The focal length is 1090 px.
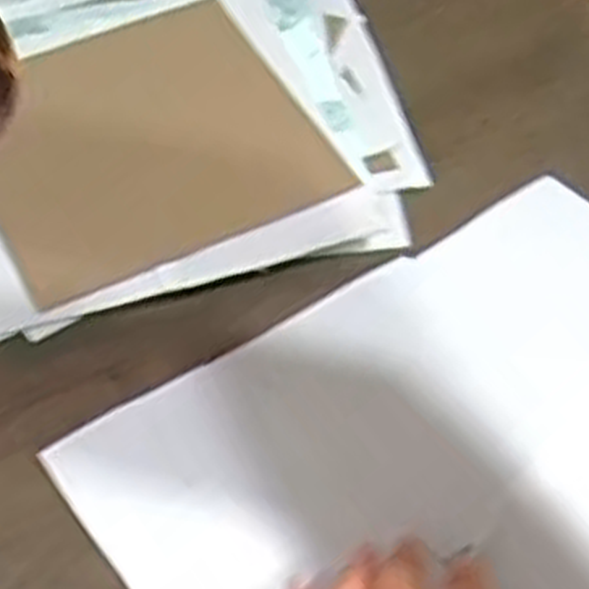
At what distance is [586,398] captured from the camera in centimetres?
51.9

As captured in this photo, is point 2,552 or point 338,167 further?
point 338,167

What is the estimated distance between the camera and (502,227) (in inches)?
22.93

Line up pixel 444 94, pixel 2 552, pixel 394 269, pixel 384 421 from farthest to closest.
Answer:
pixel 444 94
pixel 394 269
pixel 384 421
pixel 2 552

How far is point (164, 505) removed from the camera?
0.47 m

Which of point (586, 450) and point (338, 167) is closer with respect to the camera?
point (586, 450)

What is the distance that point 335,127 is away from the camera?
2.012ft

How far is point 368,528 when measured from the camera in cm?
47.8

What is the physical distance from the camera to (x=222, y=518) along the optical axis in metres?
0.47

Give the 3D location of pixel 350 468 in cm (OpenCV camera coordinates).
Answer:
(2.5, 7.9, 49.5)

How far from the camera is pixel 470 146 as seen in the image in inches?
25.59

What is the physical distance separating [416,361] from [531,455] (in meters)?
0.07

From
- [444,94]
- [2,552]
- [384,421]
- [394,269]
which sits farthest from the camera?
[444,94]

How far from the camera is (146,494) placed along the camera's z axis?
47.9 centimetres

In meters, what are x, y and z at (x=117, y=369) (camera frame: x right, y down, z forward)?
(-0.086, 0.036, 0.526)

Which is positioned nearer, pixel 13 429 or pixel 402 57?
pixel 13 429

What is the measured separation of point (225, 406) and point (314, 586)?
113 millimetres

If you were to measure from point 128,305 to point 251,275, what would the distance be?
0.212 feet

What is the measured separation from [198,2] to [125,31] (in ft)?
0.17

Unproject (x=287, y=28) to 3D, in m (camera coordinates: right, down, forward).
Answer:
(-0.004, -0.158, 0.657)

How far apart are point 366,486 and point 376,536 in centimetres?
2.5

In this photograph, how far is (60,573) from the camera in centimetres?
45.7

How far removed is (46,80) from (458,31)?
259 mm
